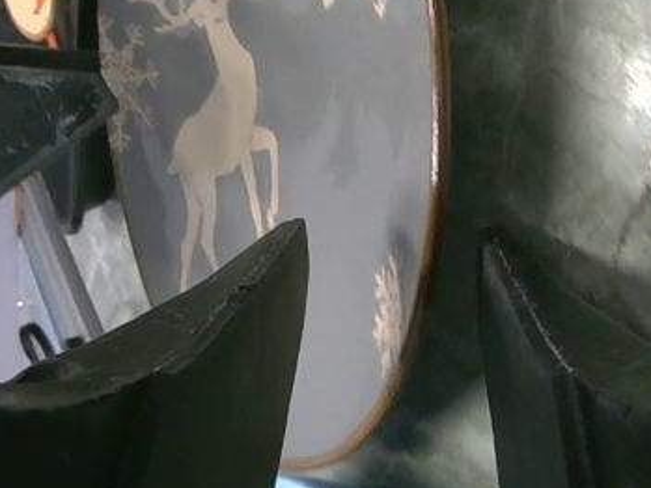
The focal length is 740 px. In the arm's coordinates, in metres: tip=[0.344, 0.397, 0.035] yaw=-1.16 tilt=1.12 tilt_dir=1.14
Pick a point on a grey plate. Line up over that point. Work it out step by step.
Grey plate: at (271, 4)
Spot straight below the gripper: (405, 238)
Gap right in the picture ≈ -0.069 m
Gap up in the picture ≈ 0.051 m
Picture right, in the arm's axes = (cos(yaw), sin(yaw)) = (cos(-1.16), sin(-1.16)) = (0.399, -0.917)
Picture up, in the arm's axes = (-sin(yaw), cos(yaw)) = (0.917, 0.399)
Move = gap right * picture right + gap up * picture up = -0.069 * (0.399, -0.917) + 0.051 * (0.917, 0.399) = (0.019, 0.084) m
New position = tip + move = (0.344, 0.397) + (0.019, 0.084) = (0.363, 0.481) m
Length of the move = sqrt(0.019^2 + 0.084^2) = 0.086 m
Already lined up (within 0.02 m)? 0.086 >= 0.02, so no
